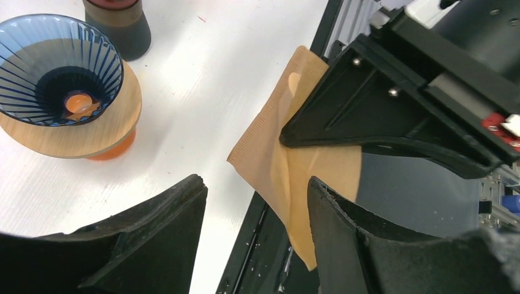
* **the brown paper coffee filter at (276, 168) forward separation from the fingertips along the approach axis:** 0.024 m
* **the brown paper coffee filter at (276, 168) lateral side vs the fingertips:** right
